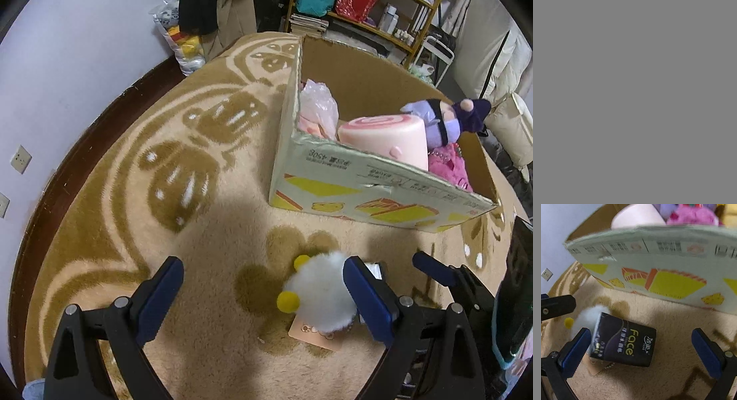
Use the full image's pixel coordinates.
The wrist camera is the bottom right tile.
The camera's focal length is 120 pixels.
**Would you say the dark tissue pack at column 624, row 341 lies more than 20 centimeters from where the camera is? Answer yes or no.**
No.

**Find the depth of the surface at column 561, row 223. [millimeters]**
It's about 672 millimeters away.

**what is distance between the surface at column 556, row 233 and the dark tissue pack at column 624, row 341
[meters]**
Best guess: 1.072 meters.

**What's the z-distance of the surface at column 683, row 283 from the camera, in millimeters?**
About 103 millimeters from the camera.

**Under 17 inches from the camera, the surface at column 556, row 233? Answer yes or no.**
No.

